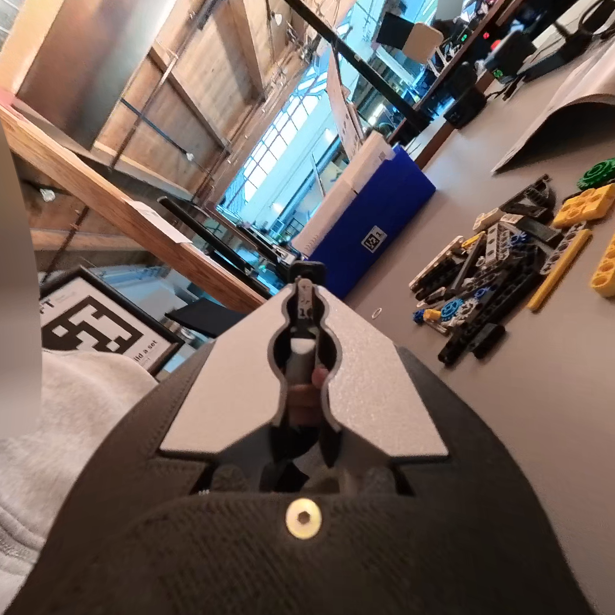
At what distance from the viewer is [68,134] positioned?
2.048 m

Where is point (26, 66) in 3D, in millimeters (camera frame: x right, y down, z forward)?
(-1787, -1529, 1912)

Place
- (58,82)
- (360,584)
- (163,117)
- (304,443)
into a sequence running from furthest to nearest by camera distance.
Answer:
(163,117) > (58,82) > (304,443) > (360,584)

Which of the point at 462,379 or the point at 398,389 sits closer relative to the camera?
the point at 398,389

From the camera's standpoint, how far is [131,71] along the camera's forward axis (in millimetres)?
1992

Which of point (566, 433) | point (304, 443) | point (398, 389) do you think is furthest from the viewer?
point (304, 443)

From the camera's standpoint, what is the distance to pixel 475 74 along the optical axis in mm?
632

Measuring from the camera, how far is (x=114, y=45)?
1970 mm

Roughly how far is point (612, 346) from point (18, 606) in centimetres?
18.7

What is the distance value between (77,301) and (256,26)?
549.9cm

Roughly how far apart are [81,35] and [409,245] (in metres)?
2.762

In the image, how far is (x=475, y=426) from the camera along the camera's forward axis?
6.9 centimetres

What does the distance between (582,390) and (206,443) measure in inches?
5.69

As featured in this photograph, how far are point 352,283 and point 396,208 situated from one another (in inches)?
5.95

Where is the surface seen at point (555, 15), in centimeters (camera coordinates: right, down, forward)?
(150.3, -176.3, 185.3)

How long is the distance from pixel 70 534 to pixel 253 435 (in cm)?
3.5

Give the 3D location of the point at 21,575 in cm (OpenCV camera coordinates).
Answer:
(-17.0, 15.9, 17.1)

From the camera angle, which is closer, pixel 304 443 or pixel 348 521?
pixel 348 521

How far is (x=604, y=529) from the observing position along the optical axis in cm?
8.9

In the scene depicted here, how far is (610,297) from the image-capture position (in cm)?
13.6

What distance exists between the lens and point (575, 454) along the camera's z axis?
108 millimetres

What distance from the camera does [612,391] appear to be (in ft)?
0.364

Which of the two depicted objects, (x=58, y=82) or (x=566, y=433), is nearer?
(x=566, y=433)
